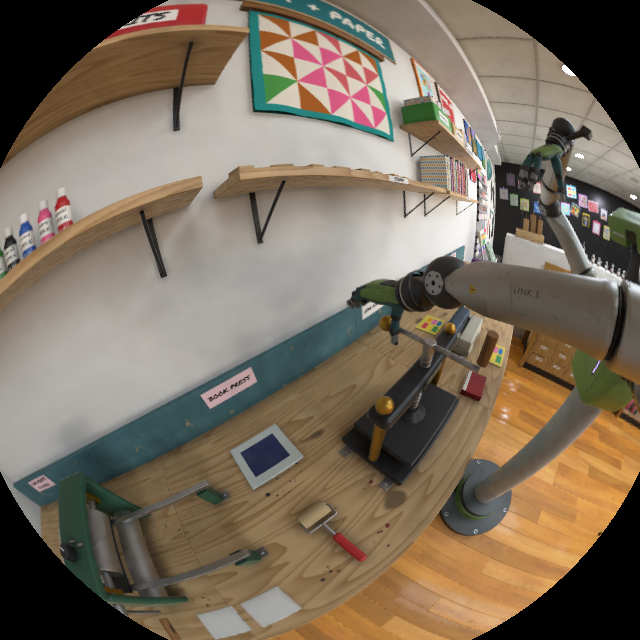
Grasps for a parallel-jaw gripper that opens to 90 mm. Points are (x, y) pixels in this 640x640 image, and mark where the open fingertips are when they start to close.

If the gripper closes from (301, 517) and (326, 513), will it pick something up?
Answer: No

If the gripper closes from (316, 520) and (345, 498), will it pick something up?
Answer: No

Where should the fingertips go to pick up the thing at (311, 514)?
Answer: [[305, 507], [322, 524]]

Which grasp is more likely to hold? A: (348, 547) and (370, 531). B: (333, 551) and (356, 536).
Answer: B

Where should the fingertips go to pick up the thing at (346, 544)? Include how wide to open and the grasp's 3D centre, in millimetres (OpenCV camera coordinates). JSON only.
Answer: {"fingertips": [[334, 548], [350, 534]], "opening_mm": 44, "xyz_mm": [46, 455, 266]}

